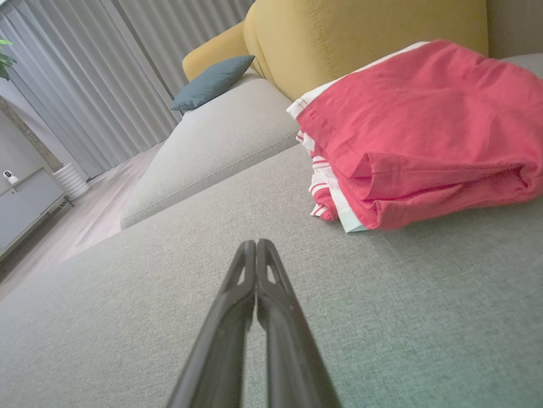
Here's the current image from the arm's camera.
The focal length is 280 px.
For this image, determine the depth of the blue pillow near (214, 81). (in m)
1.62m
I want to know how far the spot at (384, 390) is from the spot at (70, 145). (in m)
4.53m
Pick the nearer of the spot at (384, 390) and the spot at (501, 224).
the spot at (384, 390)
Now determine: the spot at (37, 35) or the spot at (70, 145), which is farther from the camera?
the spot at (70, 145)
